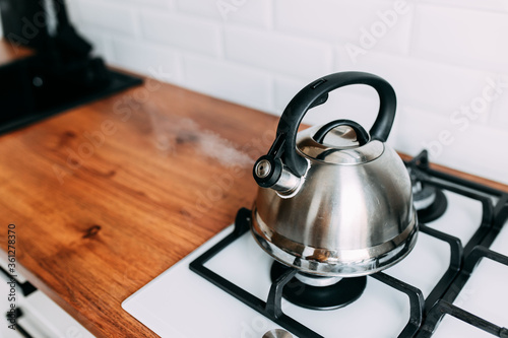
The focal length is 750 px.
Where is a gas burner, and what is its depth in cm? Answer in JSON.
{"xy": [319, 289], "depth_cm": 92.2}
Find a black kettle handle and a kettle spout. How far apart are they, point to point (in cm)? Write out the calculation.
Black kettle handle: at (320, 97), depth ≈ 84.2 cm
Kettle spout: at (275, 176), depth ≈ 82.0 cm
Difference in the image plane ≈ 10.2 cm
Depth difference = 84.2 - 82.0 = 2.2 cm
Straight-line distance = √(difference in the image plane² + depth difference²) = √(10.2² + 2.2²) = 10.4 cm
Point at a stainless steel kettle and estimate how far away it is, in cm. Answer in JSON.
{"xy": [334, 190], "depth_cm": 84.5}
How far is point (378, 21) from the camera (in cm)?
113.9
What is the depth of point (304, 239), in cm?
86.2
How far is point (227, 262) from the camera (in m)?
0.99
